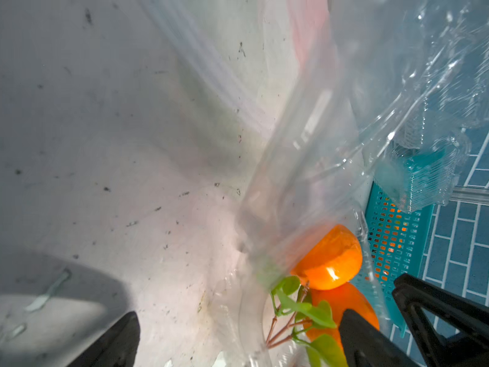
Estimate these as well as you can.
### fingertips to the fruit at (329, 266) under 60mm? Answer yes or no.
no

